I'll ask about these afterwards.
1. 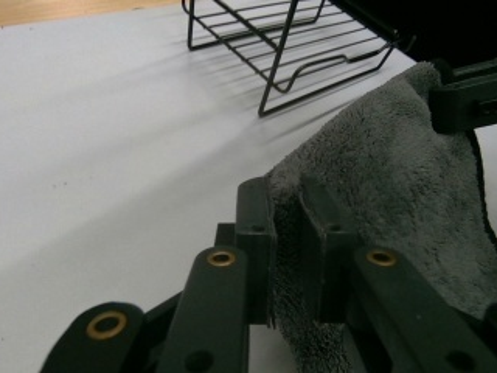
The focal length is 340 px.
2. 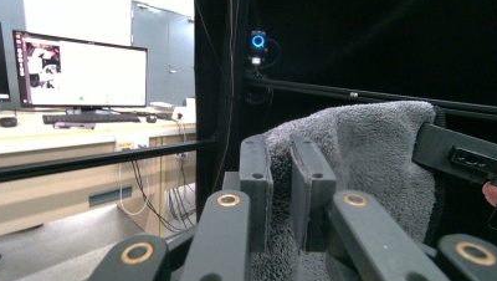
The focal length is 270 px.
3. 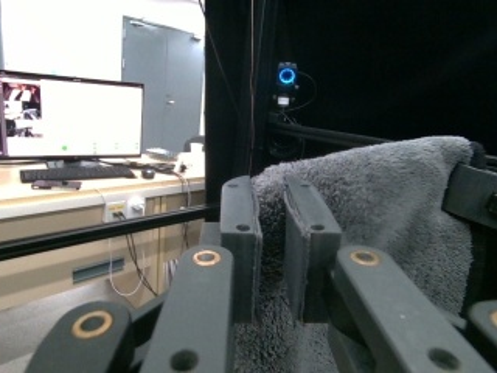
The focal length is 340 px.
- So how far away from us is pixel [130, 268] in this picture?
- 57.4 inches.
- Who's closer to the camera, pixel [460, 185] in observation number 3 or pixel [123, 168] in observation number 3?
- Pixel [460, 185] in observation number 3.
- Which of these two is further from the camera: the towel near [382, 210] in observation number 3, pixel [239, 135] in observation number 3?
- Pixel [239, 135] in observation number 3.
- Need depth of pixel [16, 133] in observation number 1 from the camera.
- 8.6 inches.
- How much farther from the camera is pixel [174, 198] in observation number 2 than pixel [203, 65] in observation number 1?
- 57.1 inches.
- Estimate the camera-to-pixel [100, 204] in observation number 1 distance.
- 8.0 inches.
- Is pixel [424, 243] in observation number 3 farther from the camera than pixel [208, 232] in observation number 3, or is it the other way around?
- Pixel [424, 243] in observation number 3.
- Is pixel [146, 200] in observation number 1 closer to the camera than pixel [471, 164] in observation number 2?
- No.
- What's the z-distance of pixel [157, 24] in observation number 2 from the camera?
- 182.0 inches.
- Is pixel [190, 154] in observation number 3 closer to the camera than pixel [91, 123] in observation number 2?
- No.
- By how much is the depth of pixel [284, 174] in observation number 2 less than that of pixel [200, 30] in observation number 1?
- 10.1 inches.
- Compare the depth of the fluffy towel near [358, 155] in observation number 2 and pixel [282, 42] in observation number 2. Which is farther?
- Pixel [282, 42] in observation number 2.
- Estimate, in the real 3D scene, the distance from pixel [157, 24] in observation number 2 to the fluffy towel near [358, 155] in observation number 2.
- 203.4 inches.
